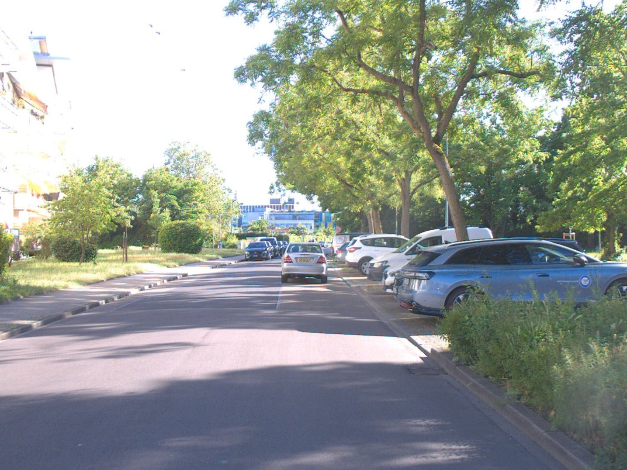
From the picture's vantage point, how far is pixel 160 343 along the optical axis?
10.9m

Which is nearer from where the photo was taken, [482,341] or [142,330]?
[482,341]

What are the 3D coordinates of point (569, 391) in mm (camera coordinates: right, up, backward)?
(2127, -1244, -5947)

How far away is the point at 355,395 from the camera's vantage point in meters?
7.42

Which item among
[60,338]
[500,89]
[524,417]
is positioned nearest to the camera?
[524,417]

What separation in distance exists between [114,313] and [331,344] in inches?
281

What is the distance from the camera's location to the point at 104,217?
3445 cm

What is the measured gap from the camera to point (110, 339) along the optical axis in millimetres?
11652

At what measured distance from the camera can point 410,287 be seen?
45.3ft

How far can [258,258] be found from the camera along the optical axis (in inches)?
2158

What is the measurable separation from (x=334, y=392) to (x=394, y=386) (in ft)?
2.86

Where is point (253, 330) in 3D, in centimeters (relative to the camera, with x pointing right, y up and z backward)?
(-109, -165, -1266)

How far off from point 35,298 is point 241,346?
10083 mm

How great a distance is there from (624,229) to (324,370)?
3344cm

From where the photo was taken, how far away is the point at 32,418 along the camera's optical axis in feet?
20.6

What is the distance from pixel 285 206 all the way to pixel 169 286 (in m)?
30.5

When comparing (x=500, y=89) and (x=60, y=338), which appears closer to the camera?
(x=60, y=338)

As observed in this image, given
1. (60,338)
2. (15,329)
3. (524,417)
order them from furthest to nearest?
(15,329) > (60,338) > (524,417)

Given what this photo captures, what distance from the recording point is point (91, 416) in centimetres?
630

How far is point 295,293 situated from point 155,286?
630cm

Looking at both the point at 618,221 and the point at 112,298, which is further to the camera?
the point at 618,221

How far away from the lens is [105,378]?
8.19 m

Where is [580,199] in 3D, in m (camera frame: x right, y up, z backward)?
(14.93, 1.89, -39.95)
